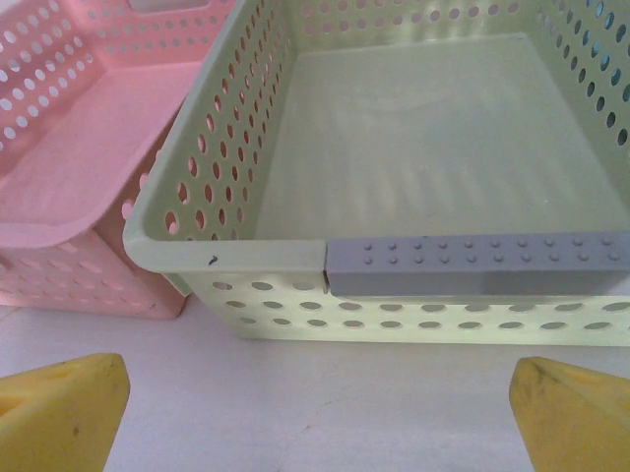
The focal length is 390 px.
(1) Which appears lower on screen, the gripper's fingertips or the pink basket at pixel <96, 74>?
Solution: The gripper's fingertips.
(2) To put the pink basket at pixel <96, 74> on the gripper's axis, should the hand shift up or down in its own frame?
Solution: up
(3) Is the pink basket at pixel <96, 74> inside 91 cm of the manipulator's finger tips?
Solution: Yes.
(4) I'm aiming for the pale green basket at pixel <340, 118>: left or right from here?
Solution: right
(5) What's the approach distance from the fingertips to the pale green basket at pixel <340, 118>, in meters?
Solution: 0.21
